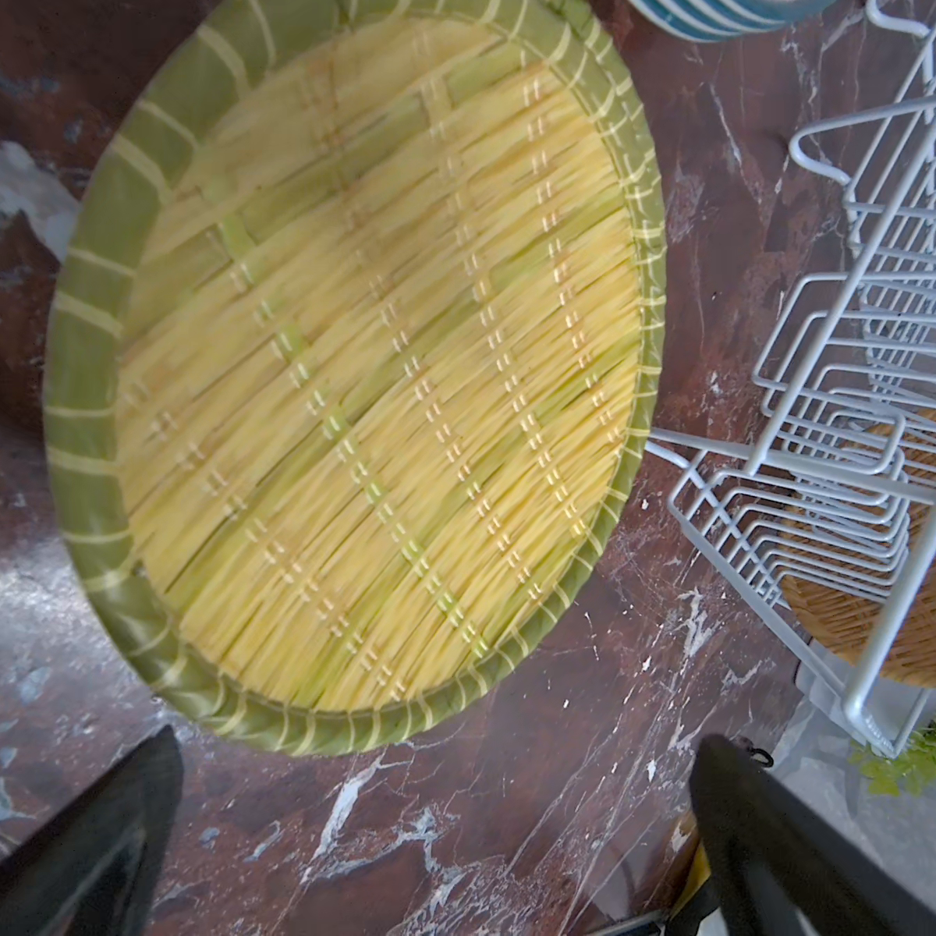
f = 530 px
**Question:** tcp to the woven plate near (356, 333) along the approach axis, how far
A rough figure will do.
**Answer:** Looks like 0.06 m.

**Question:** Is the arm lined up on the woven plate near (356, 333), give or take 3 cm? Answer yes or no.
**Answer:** No.

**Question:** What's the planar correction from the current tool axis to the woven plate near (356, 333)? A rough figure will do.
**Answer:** It's 0.02 m left and 0.06 m up in the gripper's frame.

